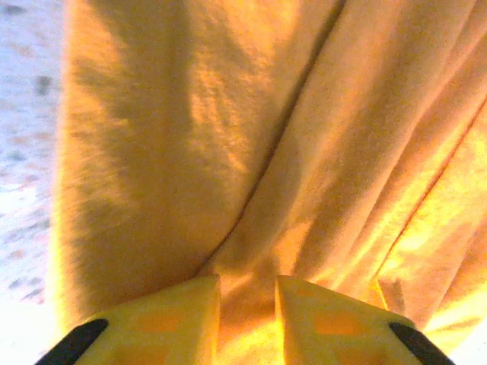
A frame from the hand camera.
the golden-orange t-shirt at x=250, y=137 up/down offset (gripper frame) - up by 4.7 cm
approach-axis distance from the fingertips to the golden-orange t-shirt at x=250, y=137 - 1.1 cm
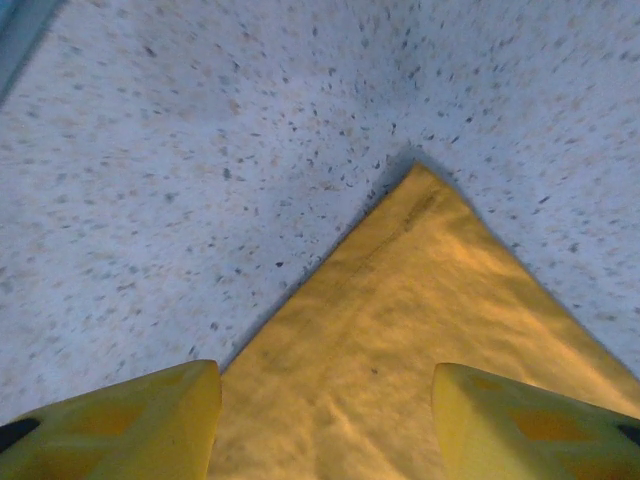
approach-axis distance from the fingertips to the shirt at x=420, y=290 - 7.6 cm
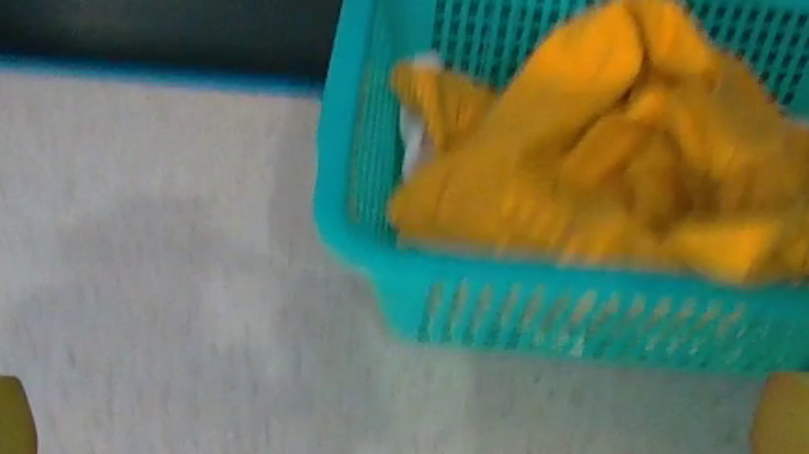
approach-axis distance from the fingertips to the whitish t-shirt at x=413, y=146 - 31.2 cm
